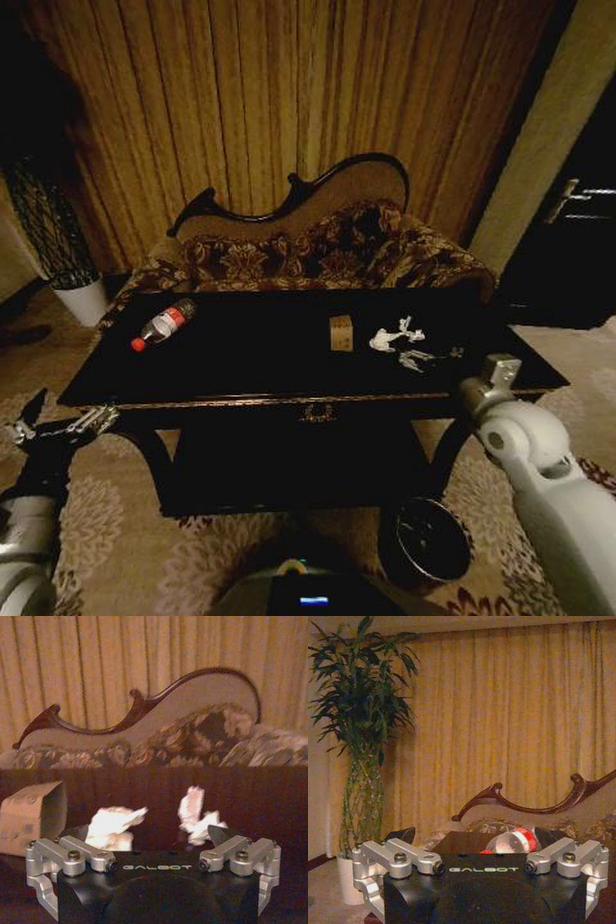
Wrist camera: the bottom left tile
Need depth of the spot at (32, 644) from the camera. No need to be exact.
roughly 2.0 m

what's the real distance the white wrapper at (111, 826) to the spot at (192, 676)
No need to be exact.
roughly 1.5 m

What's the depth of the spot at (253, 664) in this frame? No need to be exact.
roughly 2.1 m

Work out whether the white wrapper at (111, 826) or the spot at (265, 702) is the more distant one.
the spot at (265, 702)

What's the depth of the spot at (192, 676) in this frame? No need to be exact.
roughly 1.6 m

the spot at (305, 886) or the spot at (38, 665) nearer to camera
the spot at (305, 886)

